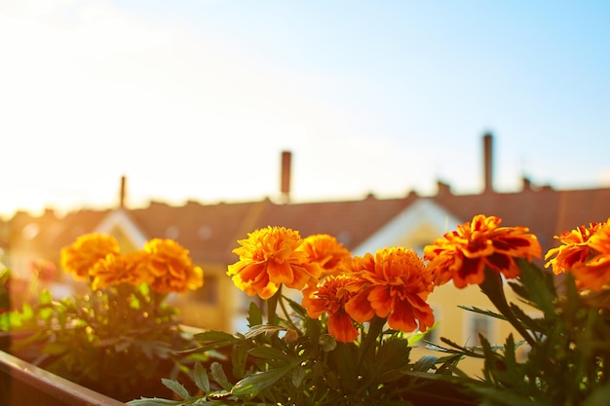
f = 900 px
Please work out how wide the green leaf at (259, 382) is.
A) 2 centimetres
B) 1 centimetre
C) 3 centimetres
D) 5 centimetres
B)
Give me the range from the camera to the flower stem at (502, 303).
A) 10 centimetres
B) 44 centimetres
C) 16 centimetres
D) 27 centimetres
B)
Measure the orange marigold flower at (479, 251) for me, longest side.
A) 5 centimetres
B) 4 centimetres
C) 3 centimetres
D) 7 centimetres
A)
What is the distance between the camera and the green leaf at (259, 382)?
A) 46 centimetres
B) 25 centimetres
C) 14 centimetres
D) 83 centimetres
A)
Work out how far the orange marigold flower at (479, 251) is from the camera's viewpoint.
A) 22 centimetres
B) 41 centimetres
B)
